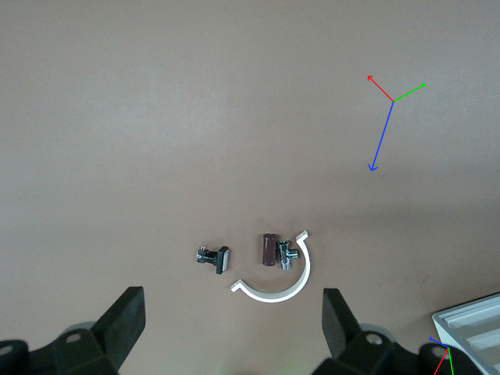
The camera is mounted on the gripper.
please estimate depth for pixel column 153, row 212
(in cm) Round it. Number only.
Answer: 64
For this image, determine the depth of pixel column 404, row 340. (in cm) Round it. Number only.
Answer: 65
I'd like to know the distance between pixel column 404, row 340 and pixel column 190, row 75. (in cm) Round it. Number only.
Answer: 71
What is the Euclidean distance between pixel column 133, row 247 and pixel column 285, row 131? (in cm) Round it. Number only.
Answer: 41
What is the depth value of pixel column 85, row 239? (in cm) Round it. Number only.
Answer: 65
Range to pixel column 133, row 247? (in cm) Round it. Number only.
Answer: 65
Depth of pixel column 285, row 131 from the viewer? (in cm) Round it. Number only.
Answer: 59
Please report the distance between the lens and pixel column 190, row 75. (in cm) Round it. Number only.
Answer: 58
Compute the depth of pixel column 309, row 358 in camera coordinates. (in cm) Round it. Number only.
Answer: 67
